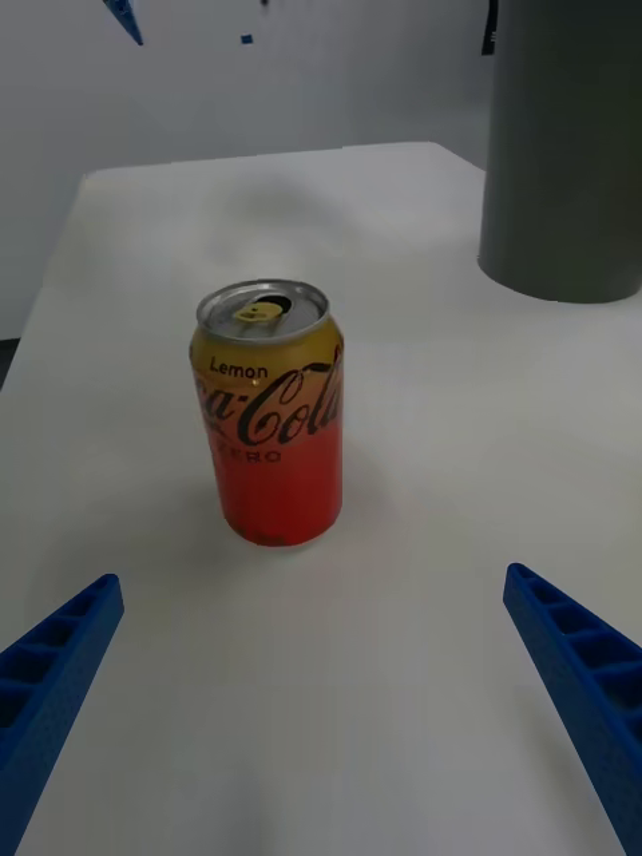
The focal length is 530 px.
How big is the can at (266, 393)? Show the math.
Physical size ≈ 12.7 cm
Opposite edges: (266, 280), (266, 545)
Size in pixels = 545 - 280 = 265 px
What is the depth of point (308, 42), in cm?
140.7
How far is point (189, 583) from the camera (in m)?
0.250
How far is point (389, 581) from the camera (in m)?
0.253
